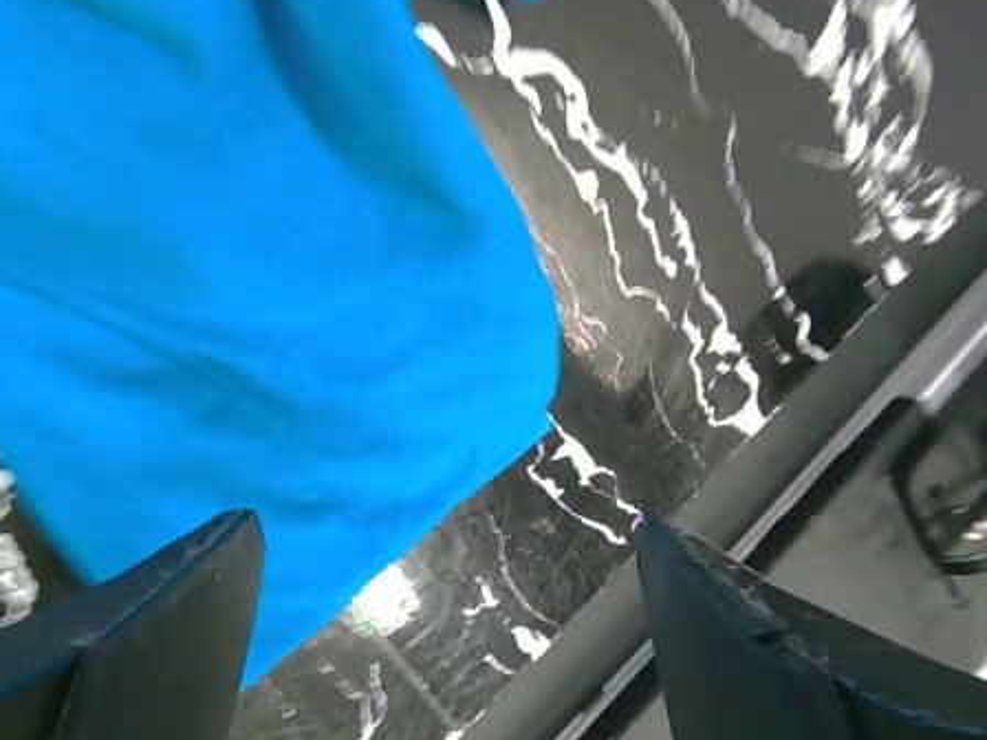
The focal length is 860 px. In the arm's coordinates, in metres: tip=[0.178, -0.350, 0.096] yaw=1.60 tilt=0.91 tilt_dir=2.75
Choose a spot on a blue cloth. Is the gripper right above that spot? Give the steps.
Blue cloth: at (161, 179)
Going straight down, the gripper lands at: (315, 493)
Offset right in the picture ≈ -0.038 m
Offset up in the picture ≈ 0.070 m
Picture right, in the arm's axes = (cos(yaw), sin(yaw)) = (cos(1.60), sin(1.60)) = (-0.029, 1.000)
Picture up, in the arm's axes = (-sin(yaw), cos(yaw)) = (-1.000, -0.029)
Move = offset right × picture right + offset up × picture up = -0.038 × (-0.029, 1.000) + 0.070 × (-1.000, -0.029) = (-0.069, -0.040) m
Target = tip + move = (0.178, -0.350) + (-0.069, -0.040) = (0.109, -0.390) m
Length of the move = √((-0.069)² + (-0.040)²) = 0.080 m
Lined up (within 0.02 m)? 0.080 ≥ 0.02, so no
